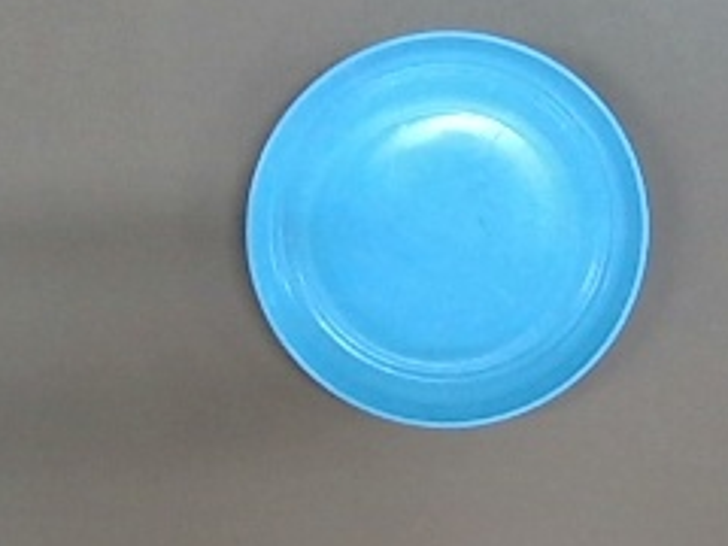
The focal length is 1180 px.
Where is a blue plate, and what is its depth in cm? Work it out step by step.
Location: (447, 198)
Edges: (247, 229), (647, 229)
Size in the image = 647 − 247 = 400 px
Actual size ≈ 19.8 cm
Depth = focal length × actual size ÷ size in the image = 1180 × 19.8 ÷ 400 = 58.4 cm
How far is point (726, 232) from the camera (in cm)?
60.0
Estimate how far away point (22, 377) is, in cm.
62.5
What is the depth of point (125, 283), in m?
0.614
